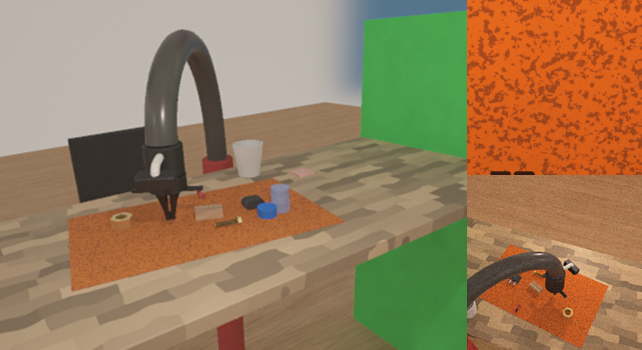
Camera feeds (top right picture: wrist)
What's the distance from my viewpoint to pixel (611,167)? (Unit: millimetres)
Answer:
145 millimetres
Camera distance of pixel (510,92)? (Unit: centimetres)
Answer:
12.1 centimetres
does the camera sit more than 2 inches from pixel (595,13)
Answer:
Yes
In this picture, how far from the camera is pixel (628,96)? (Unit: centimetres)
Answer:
13.1 centimetres
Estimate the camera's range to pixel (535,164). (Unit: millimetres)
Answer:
138 millimetres
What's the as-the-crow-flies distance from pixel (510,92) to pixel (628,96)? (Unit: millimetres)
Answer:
54 millimetres
